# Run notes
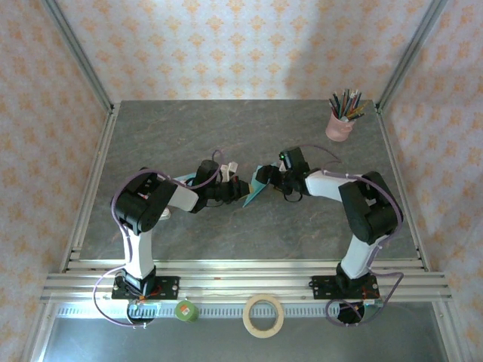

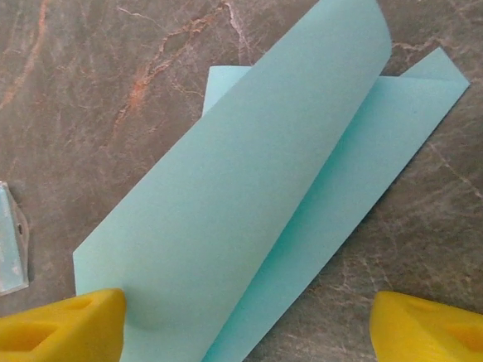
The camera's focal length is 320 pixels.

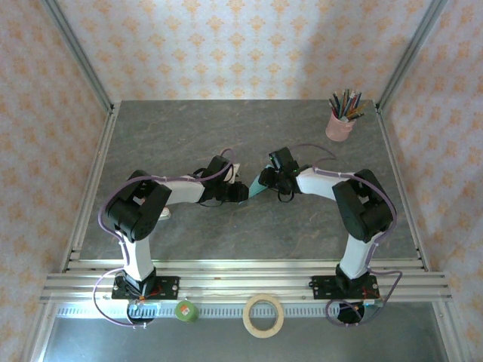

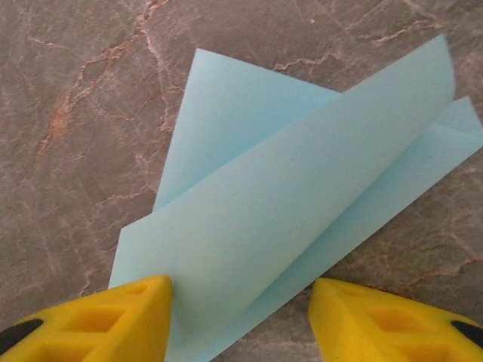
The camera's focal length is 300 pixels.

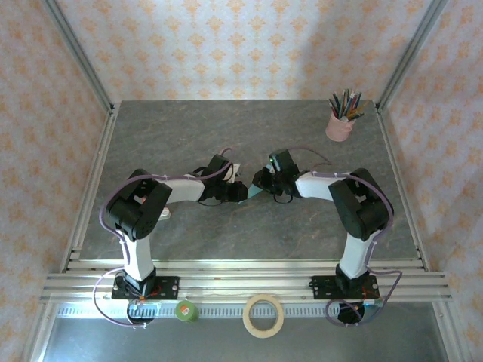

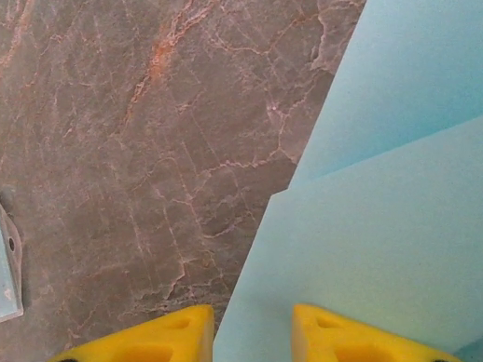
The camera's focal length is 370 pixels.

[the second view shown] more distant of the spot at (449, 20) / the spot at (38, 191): spot at (38, 191)
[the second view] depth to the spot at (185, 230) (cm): 9
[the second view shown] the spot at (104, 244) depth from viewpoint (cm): 10
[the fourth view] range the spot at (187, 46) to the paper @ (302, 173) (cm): 6
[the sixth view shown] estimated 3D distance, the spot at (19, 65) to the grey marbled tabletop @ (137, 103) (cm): 11
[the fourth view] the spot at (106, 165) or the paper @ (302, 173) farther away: spot at (106, 165)
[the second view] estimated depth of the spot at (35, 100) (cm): 22
